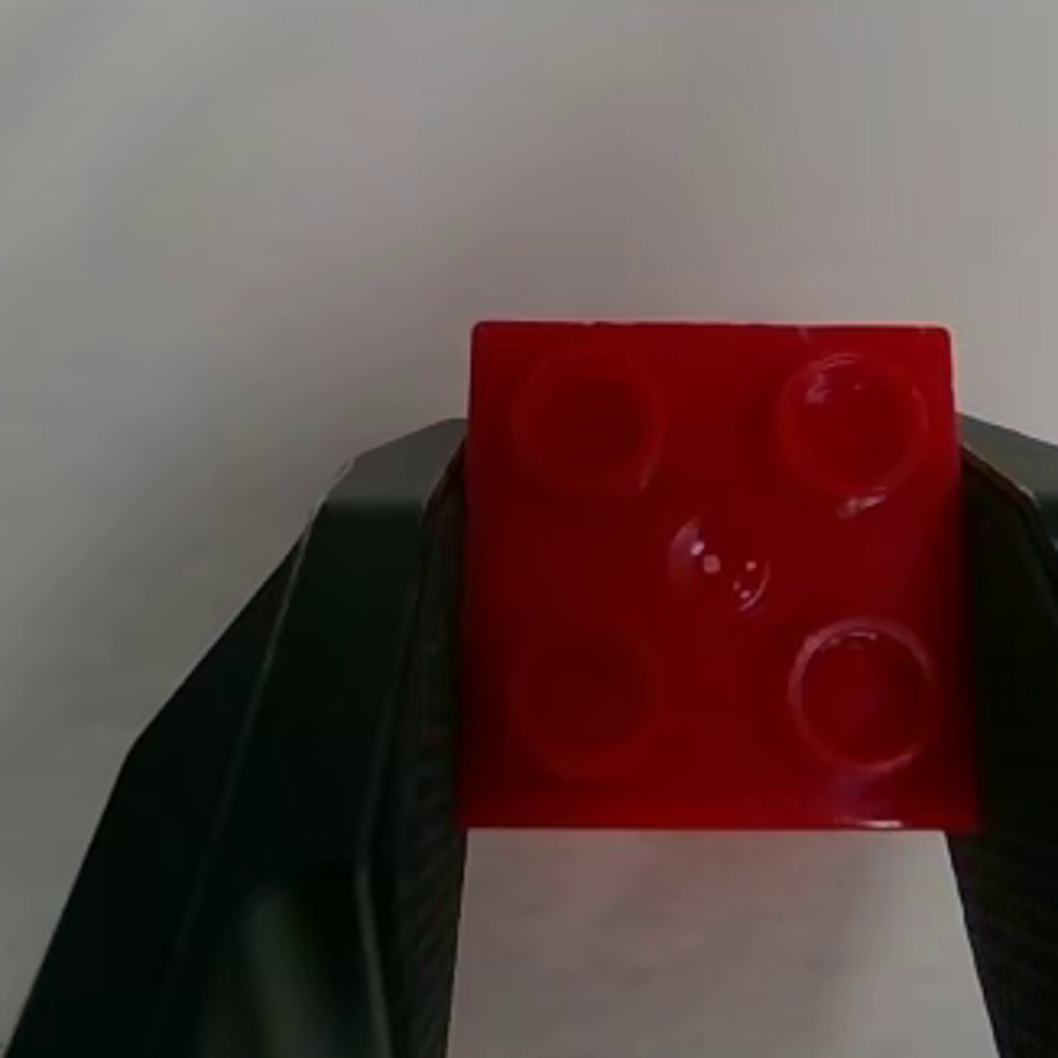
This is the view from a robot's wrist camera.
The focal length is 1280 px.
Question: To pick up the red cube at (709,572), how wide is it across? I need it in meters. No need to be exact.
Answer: 0.03 m.

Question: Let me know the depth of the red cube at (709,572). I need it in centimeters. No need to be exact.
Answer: 8 cm.

